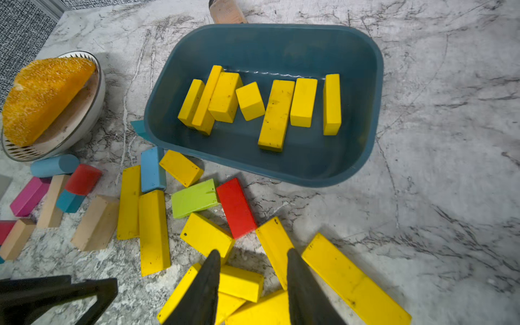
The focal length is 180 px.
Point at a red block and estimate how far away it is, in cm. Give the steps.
Position in the image: (233, 201)
Opposite edges: (224, 212), (248, 203)
Apparent size = sqrt((248 - 224)^2 + (212 - 203)^2) = 26 px
Physical size: about 3.0 cm
Distance = focal length * physical size / apparent size = 180 * 3.0 / 26 = 20.8 cm
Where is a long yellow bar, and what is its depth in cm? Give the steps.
Position in the image: (376, 308)
Opposite edges: (343, 300), (366, 275)
Apparent size = sqrt((366 - 343)^2 + (300 - 275)^2) = 34 px
Physical size: about 2.9 cm
Distance = focal length * physical size / apparent size = 180 * 2.9 / 34 = 15.4 cm
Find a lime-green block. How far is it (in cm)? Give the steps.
Position in the image: (195, 199)
Opposite edges: (171, 207), (215, 191)
Apparent size = sqrt((215 - 171)^2 + (207 - 191)^2) = 47 px
Physical size: about 6.1 cm
Distance = focal length * physical size / apparent size = 180 * 6.1 / 47 = 23.4 cm
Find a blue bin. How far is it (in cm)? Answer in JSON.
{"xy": [268, 52], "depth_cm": 24.1}
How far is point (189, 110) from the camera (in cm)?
24.8
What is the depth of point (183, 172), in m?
0.24
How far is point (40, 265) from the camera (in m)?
0.27
